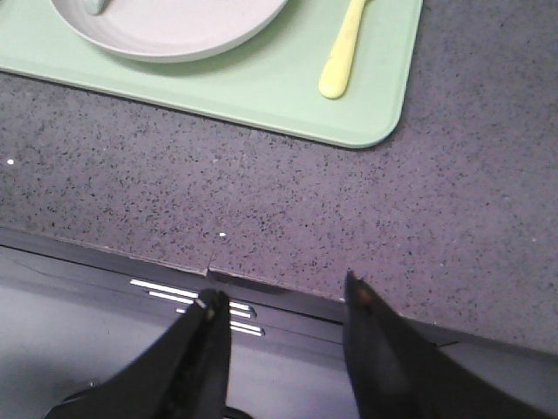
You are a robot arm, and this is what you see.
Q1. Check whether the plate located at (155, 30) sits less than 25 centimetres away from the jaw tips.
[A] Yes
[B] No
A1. B

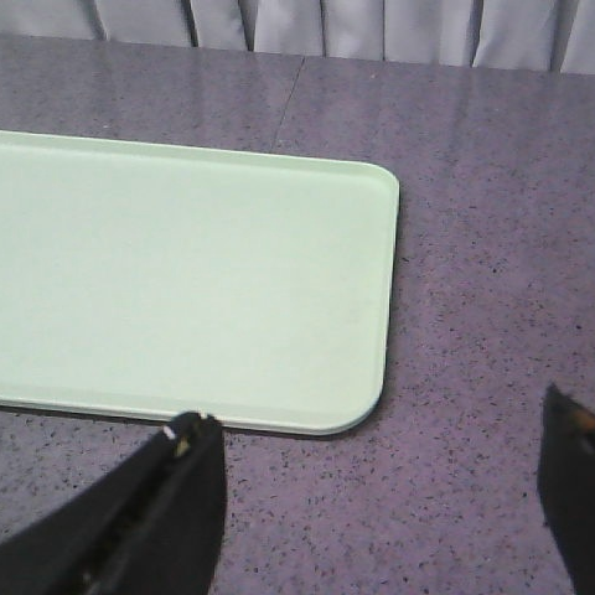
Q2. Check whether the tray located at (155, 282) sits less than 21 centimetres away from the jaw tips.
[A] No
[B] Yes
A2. A

